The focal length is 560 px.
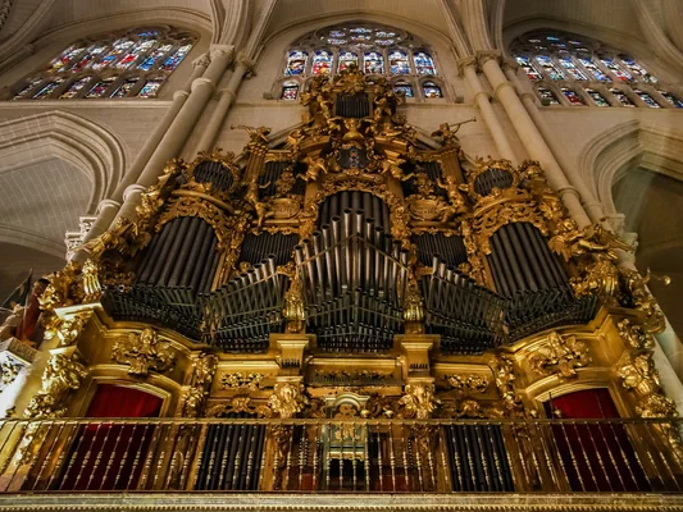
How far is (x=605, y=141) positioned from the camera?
11.5 metres

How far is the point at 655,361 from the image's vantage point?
639 cm

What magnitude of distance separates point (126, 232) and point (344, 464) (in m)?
4.21

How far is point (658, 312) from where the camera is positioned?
21.1 ft

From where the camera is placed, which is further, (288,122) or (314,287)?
(288,122)

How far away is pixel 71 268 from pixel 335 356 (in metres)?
3.24

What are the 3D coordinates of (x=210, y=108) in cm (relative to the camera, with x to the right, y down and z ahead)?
(-286, -324, 1227)

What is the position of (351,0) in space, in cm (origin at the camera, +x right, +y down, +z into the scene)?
(34, -838, 1831)

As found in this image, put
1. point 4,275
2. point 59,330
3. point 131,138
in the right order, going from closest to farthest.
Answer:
point 59,330 → point 131,138 → point 4,275

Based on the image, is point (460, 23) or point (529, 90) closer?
point (529, 90)

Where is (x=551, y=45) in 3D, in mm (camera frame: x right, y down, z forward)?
(6617, -6636, 17466)

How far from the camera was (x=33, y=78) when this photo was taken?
15.0 meters

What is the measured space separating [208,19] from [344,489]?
1677 cm

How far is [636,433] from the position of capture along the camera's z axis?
5292 millimetres

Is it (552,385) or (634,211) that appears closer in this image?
(552,385)

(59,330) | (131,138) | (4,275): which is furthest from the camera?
(4,275)

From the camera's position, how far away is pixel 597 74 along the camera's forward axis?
1544cm

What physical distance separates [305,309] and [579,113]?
9.11 meters

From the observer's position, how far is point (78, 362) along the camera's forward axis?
19.2 ft

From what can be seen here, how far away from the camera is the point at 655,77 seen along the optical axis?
15034mm

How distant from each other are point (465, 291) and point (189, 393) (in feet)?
11.2

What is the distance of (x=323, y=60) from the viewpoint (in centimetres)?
1628

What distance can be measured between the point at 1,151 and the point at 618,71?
15715 mm
